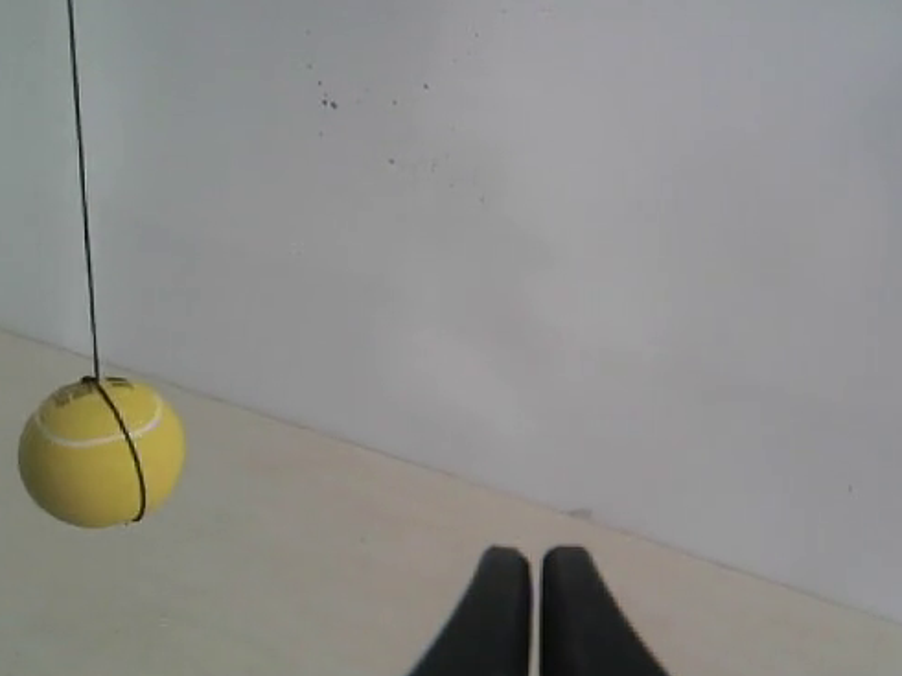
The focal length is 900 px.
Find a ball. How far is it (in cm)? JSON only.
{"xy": [102, 446], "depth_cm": 35.3}
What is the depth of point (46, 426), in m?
0.354
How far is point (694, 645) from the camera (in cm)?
67.2
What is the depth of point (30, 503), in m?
0.730
